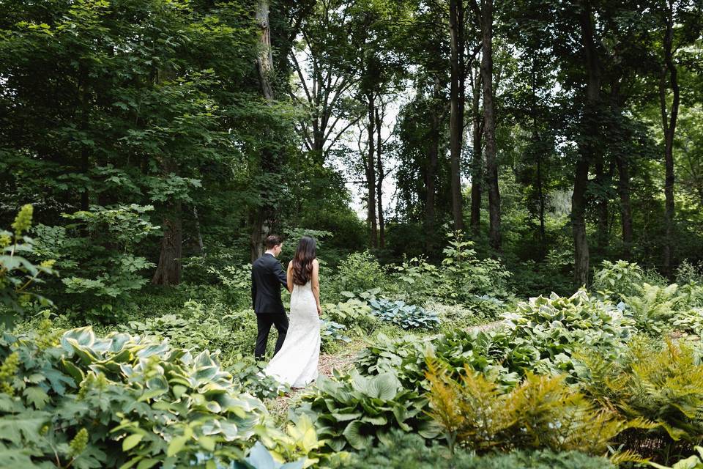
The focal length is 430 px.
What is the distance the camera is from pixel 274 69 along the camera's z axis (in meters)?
12.8

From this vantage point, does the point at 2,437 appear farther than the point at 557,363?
No

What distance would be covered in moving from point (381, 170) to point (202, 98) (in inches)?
645

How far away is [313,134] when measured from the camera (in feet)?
85.2

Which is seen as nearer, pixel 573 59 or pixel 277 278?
pixel 277 278

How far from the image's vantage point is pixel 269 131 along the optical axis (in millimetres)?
11695

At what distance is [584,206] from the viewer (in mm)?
14125

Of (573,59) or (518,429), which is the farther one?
(573,59)

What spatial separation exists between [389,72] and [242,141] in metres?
11.9

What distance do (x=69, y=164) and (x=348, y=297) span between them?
636 cm

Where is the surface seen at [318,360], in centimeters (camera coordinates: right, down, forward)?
(-49, 189, 642)

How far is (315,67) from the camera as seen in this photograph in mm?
22250

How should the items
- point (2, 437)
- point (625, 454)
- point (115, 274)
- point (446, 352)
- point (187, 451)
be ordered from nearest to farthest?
point (2, 437) < point (187, 451) < point (625, 454) < point (446, 352) < point (115, 274)

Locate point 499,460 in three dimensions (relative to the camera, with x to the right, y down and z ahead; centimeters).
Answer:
(76, 116, 218)

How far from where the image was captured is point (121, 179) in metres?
7.70

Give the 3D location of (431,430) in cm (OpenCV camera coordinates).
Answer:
(56, 136, 296)

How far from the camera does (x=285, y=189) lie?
11.9 metres

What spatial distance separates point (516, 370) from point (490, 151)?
1204 cm

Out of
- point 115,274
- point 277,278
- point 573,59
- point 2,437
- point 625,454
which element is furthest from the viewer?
point 573,59

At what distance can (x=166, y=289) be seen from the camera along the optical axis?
33.5 ft

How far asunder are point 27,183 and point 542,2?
1435cm

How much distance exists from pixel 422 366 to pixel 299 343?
7.69ft

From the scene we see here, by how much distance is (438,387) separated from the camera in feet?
8.47
